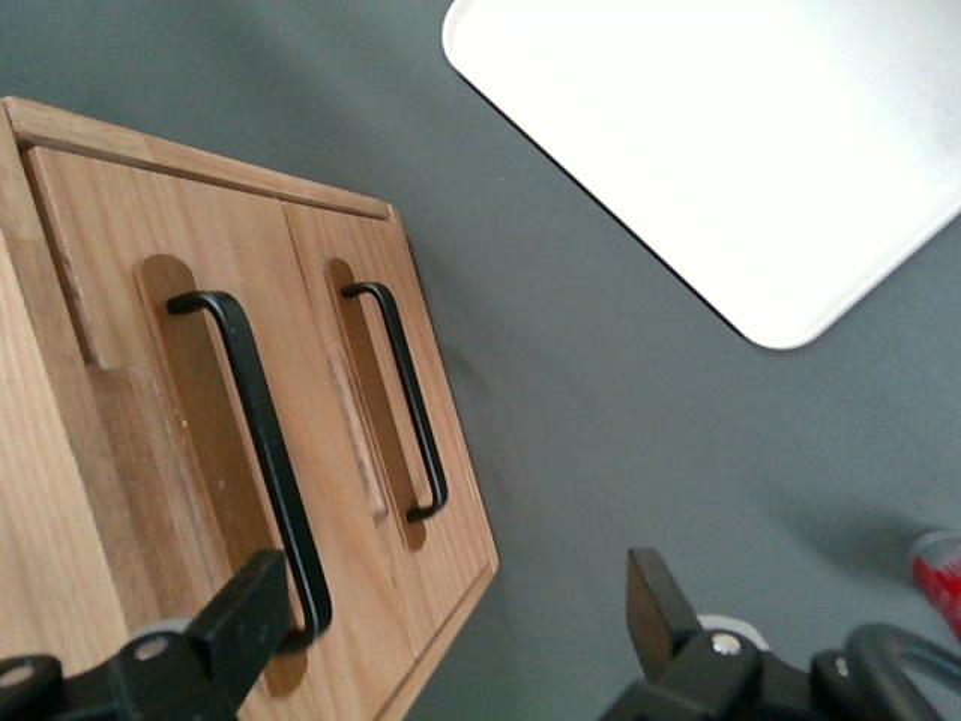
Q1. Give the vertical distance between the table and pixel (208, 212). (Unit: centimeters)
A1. It's 23.4 cm up.

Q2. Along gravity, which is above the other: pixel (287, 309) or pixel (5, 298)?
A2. Pixel (5, 298) is higher.

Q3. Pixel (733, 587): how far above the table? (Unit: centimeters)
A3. It's 0.0 cm up.

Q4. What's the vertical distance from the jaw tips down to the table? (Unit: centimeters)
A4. I'd estimate 34.4 cm.

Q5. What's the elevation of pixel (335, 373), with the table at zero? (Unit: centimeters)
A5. Its height is 16.5 cm.

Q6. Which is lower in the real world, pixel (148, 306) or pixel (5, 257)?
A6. Pixel (148, 306) is lower.

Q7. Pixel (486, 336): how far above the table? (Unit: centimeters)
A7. It's 0.0 cm up.

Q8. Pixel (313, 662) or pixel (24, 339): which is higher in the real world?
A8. Pixel (24, 339) is higher.

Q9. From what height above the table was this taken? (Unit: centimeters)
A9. The camera is at 47.8 cm.

